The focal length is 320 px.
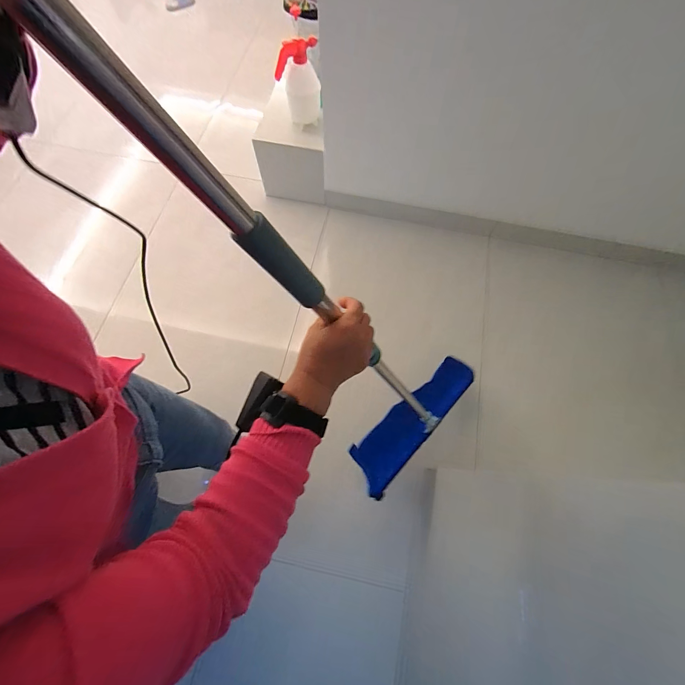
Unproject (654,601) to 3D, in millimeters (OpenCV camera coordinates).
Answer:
(589, 488, 599)

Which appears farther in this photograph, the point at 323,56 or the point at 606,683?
the point at 323,56

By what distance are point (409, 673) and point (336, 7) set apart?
1.532 m

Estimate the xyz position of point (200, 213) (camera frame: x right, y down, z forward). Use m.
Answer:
(-0.550, -0.502, 1.233)

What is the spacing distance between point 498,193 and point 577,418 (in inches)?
38.63

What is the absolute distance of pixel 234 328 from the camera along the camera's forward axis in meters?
1.405

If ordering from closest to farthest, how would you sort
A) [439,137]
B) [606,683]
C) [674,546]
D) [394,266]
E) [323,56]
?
[606,683]
[674,546]
[323,56]
[439,137]
[394,266]

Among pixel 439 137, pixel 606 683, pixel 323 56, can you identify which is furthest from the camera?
pixel 439 137

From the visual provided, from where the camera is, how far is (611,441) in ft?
3.871

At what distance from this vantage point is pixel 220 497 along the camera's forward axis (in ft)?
0.900

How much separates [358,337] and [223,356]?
1182 mm

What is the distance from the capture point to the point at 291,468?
30.4 cm

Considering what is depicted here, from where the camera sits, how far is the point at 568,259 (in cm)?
141.1

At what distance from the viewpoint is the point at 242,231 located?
254mm

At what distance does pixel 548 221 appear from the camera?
1.362m

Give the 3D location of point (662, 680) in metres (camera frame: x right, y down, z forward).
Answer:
(0.518, 0.547, 0.514)

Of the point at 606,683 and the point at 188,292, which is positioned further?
the point at 188,292

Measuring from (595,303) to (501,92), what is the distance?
1.179 meters

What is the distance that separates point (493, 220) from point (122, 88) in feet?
4.708

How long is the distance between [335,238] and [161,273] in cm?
76.8

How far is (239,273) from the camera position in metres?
1.324

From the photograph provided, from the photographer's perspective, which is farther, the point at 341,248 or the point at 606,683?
the point at 341,248

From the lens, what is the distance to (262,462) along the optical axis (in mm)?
296
